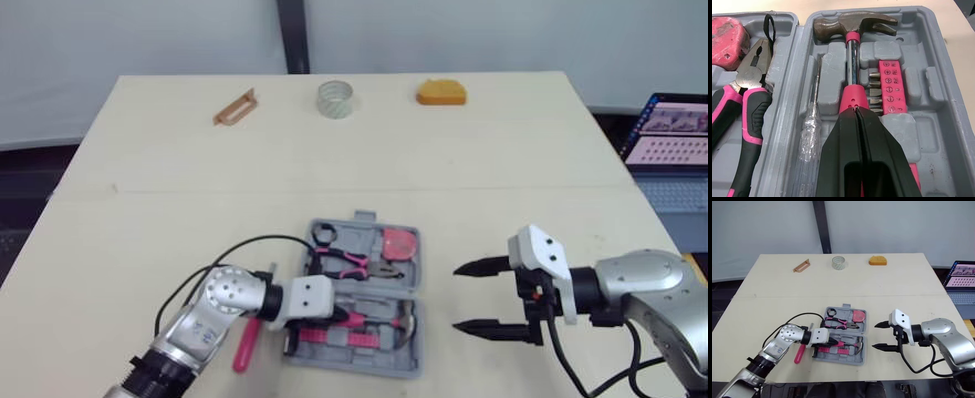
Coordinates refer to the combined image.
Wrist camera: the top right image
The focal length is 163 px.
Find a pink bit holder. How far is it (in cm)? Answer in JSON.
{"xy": [893, 88], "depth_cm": 11.7}
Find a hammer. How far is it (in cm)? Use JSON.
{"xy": [852, 53], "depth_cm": 13.2}
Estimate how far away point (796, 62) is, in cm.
13.1
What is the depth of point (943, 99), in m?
0.109
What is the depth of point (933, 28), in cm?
13.6
